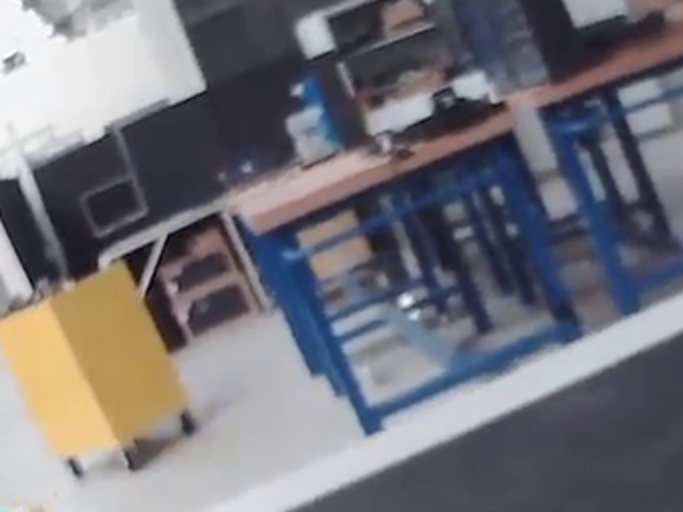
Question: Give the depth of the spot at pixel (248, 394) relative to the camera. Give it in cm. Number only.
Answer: 547.0

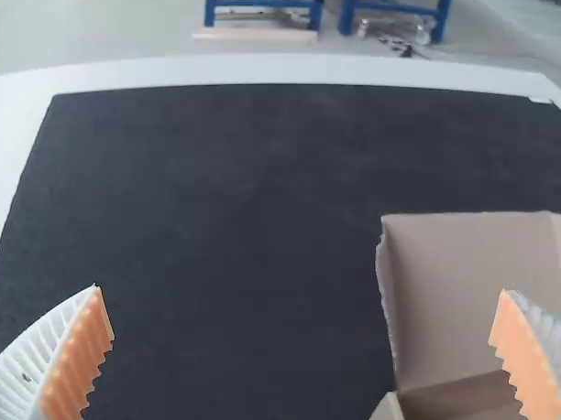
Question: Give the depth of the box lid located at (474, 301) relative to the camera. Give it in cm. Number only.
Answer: 33.5

